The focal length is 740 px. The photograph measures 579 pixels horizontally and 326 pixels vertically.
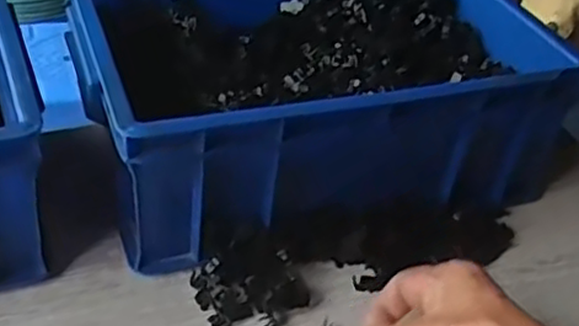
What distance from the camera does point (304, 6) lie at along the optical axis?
0.659 m

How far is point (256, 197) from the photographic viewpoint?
485 mm

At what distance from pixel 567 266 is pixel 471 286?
181 mm

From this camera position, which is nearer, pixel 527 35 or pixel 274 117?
pixel 274 117

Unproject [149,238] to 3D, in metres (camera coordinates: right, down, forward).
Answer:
(-0.092, 0.049, 0.484)

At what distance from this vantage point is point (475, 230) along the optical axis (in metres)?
0.552

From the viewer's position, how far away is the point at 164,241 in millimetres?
494

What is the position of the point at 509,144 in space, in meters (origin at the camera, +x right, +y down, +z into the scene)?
(0.160, -0.013, 0.542)

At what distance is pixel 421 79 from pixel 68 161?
0.900ft

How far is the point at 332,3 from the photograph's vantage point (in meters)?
0.653

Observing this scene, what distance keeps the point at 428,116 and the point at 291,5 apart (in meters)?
0.224

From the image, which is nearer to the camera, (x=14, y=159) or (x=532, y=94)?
(x=14, y=159)

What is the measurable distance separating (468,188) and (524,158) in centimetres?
5.5

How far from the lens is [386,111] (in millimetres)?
474

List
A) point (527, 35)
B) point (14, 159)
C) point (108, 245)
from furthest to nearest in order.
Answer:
1. point (527, 35)
2. point (108, 245)
3. point (14, 159)

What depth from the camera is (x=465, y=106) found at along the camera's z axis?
0.502m

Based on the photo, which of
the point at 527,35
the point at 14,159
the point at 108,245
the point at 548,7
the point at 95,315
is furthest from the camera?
the point at 548,7

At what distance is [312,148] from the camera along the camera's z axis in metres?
0.479

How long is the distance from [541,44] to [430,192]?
148mm

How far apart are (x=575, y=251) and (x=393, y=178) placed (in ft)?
0.526

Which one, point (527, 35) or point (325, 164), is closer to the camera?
point (325, 164)

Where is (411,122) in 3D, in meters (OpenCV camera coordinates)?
(0.080, -0.027, 0.492)

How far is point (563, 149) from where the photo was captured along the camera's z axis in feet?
2.068
